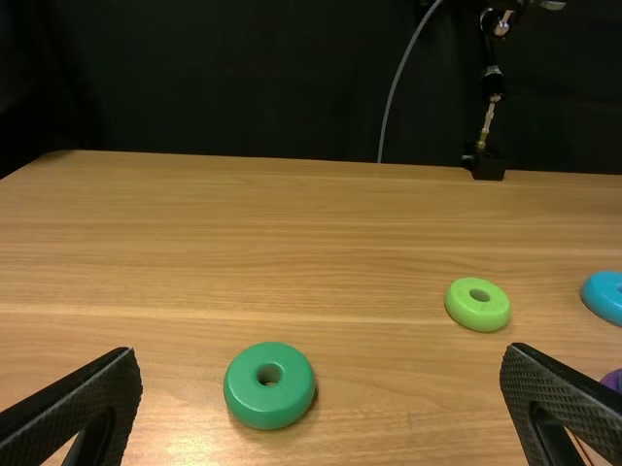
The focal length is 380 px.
Input: Please report the distance between the lens and the surface at [138, 442].
[a] 218 millimeters
[b] 110 millimeters
Output: [a] 218 millimeters
Input: Is the surface at [504, 377] less than 200 millimeters away from where the picture was taken?
[a] Yes
[b] No
Output: [a] Yes
Input: Identify the one closer to the camera: the surface at [382, 225] or the surface at [401, 266].
[a] the surface at [401, 266]
[b] the surface at [382, 225]
Output: [a] the surface at [401, 266]
Input: Find the depth of the surface at [145, 48].
[a] 616 millimeters
[b] 373 millimeters
Output: [a] 616 millimeters
Input: Which one is more distant from the lens: the surface at [346, 314] or the surface at [277, 382]?
[a] the surface at [277, 382]
[b] the surface at [346, 314]
Output: [b] the surface at [346, 314]
